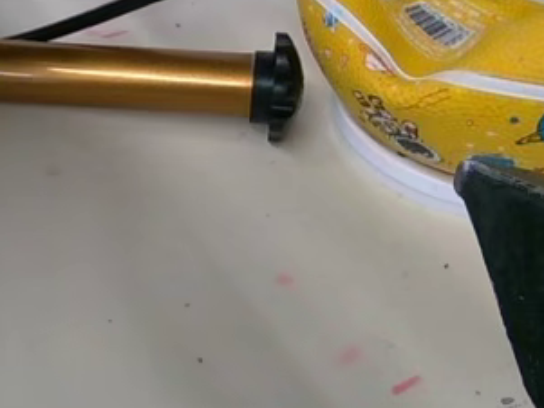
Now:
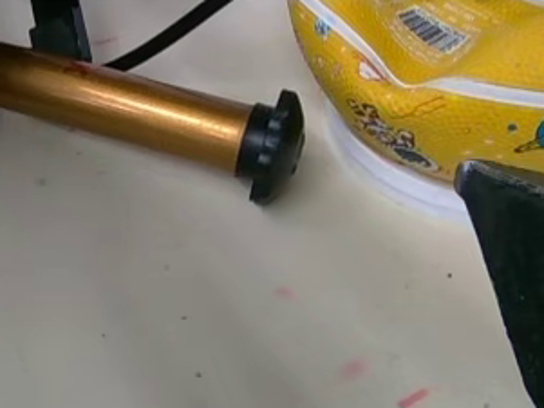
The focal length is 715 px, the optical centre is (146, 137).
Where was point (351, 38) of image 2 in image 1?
[358, 31]
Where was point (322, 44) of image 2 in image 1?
[330, 36]
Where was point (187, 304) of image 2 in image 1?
[191, 290]
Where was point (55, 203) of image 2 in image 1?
[65, 191]
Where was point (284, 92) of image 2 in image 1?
moved
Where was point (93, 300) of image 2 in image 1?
[100, 286]
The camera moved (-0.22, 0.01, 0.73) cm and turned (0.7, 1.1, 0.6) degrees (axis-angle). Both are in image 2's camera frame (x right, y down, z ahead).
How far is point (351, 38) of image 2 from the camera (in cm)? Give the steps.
Same point in image 1: (358, 31)
Lens distortion: small
Corrected for the turn = (358, 31) rotated by (-0.7, -1.1, -0.6) degrees = (342, 38)
Shift in x = 342 − 351 = -9 px, too small to triangulate
Depth by eye ≈ 26.9 cm
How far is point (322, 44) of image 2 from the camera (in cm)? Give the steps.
Same point in image 1: (330, 36)
Lens distortion: small
Corrected for the turn = (330, 36) rotated by (-0.7, -1.1, -0.6) degrees = (314, 44)
Shift in x = 314 − 322 = -8 px, too small to triangulate
Depth by eye ≈ 27.5 cm
